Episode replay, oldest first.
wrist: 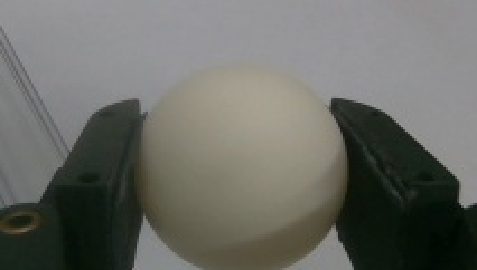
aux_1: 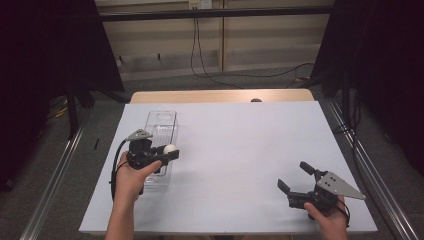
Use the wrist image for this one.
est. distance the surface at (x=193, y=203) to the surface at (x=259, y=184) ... 1 centimetre.
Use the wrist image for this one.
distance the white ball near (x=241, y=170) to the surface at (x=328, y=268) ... 17 centimetres.
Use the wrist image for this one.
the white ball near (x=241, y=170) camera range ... 7 centimetres.
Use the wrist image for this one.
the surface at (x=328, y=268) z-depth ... 23 centimetres.
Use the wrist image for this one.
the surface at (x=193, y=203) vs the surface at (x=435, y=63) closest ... The surface at (x=193, y=203).
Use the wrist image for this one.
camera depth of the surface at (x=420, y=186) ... 6 centimetres.
